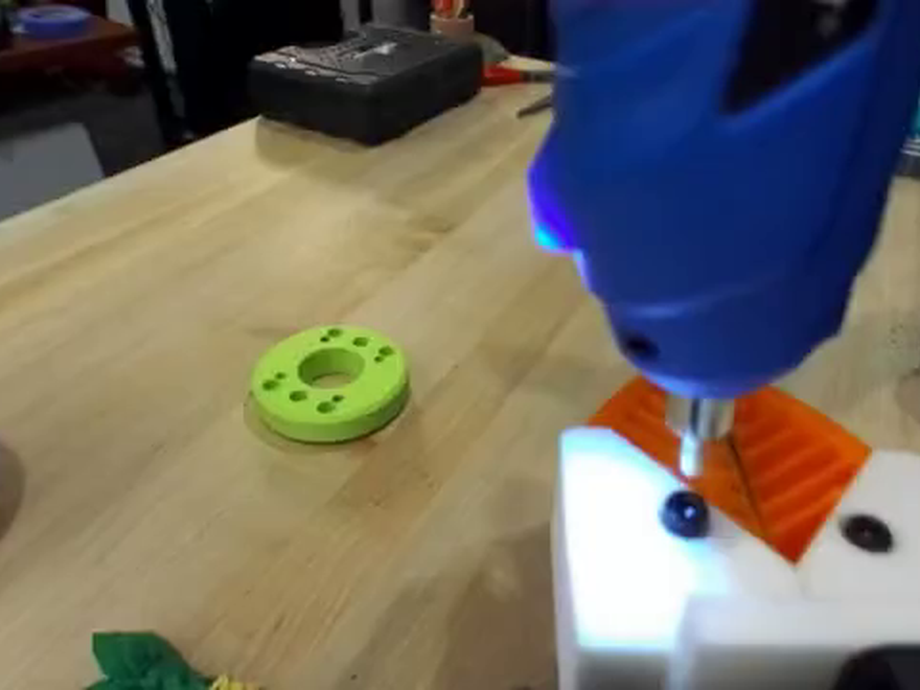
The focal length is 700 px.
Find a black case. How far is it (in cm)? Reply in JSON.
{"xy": [367, 83], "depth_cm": 69.9}
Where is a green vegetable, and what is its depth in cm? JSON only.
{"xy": [142, 660], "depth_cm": 26.0}
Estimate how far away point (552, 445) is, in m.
0.39
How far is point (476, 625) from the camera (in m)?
0.31
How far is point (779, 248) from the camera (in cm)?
10.7
